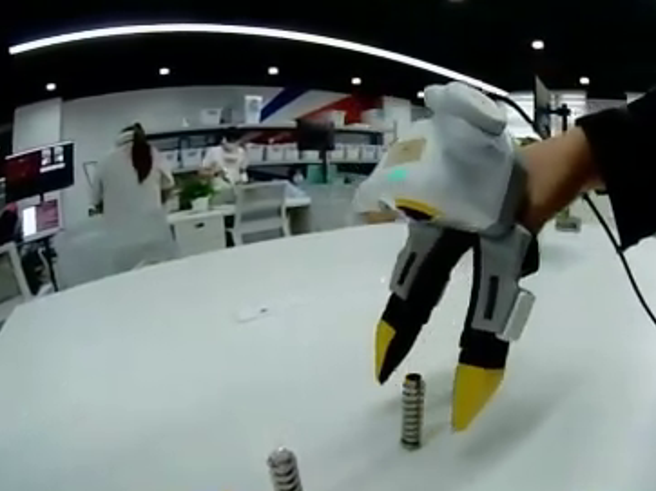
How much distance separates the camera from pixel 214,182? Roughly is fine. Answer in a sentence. The depth is 4.37m.
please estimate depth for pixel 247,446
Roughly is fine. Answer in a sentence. Its depth is about 0.26m.
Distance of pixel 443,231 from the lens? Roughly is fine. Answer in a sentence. It's 0.25m away.
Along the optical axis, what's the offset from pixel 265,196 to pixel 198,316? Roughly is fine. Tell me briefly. -2.64m, approximately.
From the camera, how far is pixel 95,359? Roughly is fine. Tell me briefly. 0.43m from the camera.
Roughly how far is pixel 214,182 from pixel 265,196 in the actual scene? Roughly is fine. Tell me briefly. Roughly 1.46m.
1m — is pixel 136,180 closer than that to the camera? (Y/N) N
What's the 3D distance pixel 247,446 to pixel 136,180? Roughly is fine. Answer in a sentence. My estimate is 2.31m.
